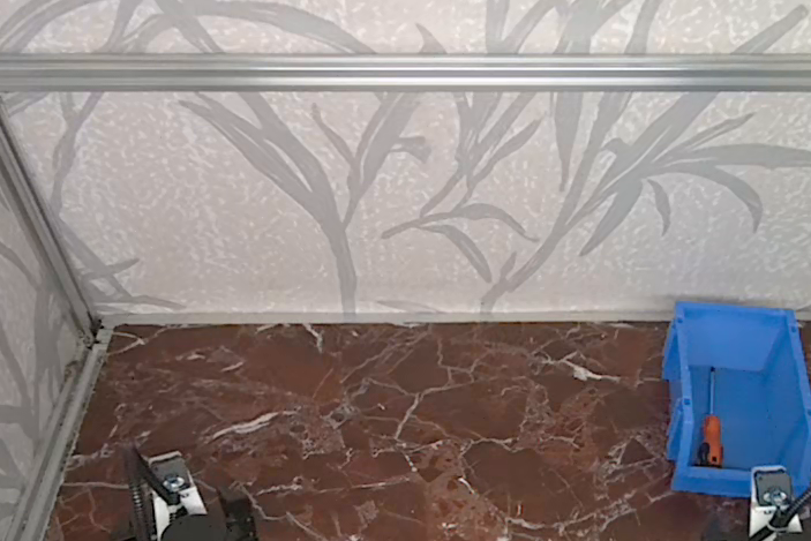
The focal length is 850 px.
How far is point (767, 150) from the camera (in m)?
1.07
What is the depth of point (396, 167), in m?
1.09
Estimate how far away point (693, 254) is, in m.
1.21
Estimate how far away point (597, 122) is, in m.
1.05
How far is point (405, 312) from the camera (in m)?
1.27
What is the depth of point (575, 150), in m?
1.07
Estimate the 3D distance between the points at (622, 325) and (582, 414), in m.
0.18
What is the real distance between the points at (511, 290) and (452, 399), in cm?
20.5
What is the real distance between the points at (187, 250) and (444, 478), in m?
0.49
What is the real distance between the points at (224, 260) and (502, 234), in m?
0.39
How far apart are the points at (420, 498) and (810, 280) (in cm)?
66.6
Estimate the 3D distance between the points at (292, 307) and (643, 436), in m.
0.55
